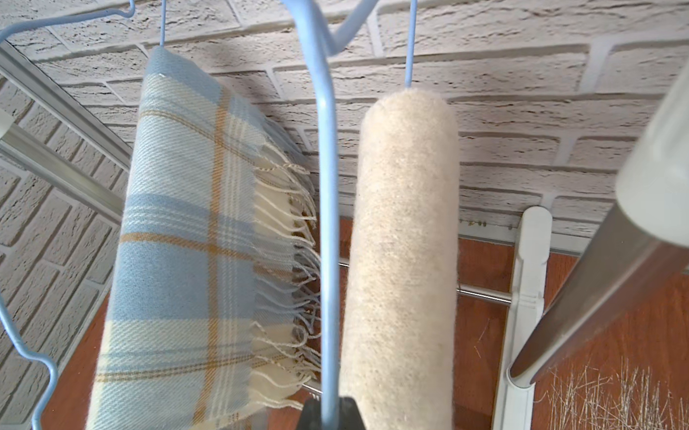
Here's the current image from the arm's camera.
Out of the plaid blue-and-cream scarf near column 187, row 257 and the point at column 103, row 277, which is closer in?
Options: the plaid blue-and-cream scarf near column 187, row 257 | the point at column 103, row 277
the plaid blue-and-cream scarf near column 187, row 257
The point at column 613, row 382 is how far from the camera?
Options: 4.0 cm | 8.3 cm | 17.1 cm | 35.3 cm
35.3 cm
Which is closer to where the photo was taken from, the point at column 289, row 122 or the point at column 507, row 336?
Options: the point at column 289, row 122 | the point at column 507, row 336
the point at column 507, row 336
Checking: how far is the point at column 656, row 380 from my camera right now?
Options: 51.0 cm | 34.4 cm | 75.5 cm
34.4 cm
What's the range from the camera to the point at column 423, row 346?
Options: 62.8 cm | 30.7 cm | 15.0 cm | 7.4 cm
15.0 cm
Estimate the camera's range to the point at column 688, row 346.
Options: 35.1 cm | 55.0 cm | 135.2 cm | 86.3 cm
35.1 cm
